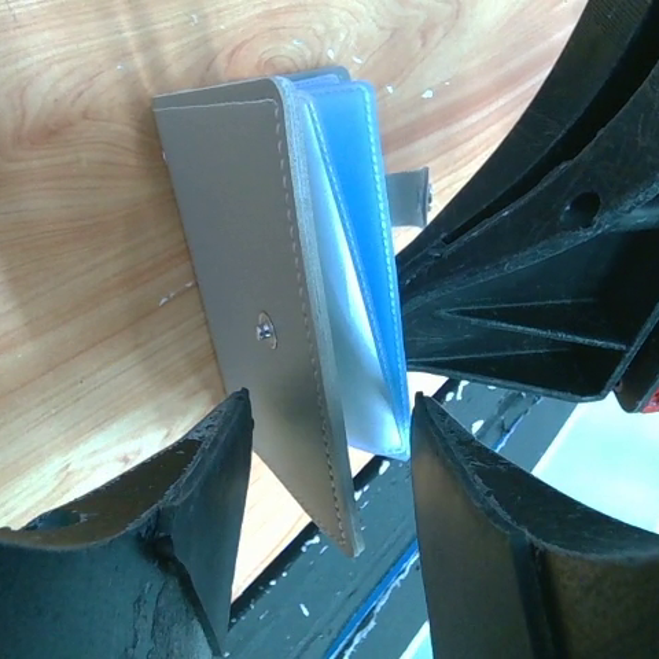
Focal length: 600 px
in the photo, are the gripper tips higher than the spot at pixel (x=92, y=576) Yes.
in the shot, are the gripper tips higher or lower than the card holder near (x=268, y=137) The gripper tips are lower in the shot.
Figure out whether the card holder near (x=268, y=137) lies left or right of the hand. Pretty sure it's left.
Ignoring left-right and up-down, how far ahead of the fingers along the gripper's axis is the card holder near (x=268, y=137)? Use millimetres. 26 millimetres along the approach axis.
